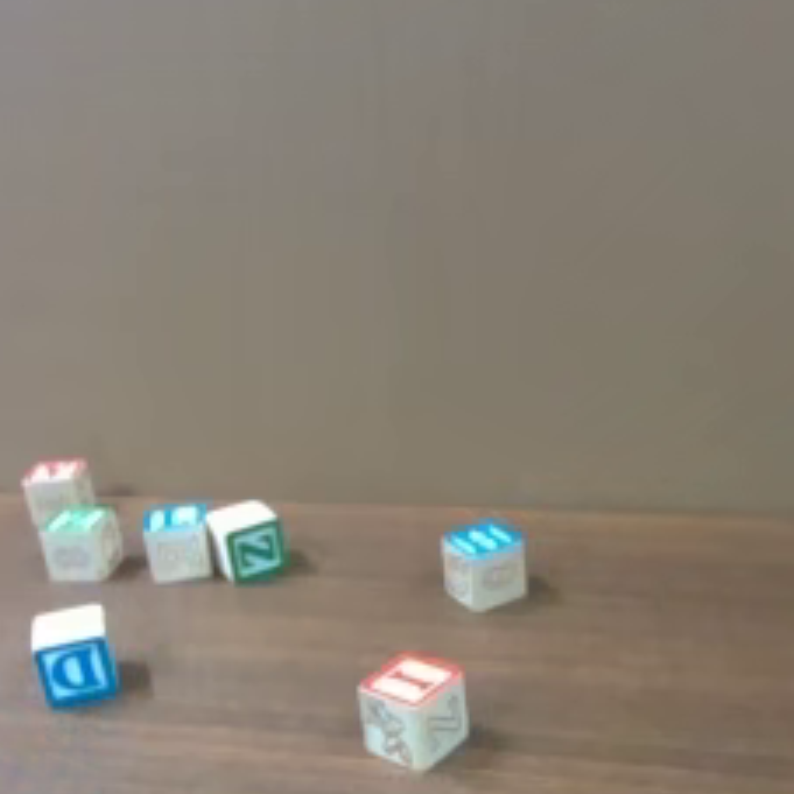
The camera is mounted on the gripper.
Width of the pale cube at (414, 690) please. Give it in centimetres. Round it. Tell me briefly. Roughly 4 centimeters.
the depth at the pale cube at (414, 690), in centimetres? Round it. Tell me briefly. Roughly 43 centimeters from the viewpoint.
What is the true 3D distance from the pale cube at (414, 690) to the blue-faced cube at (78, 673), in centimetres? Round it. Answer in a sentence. The distance is about 16 centimeters.
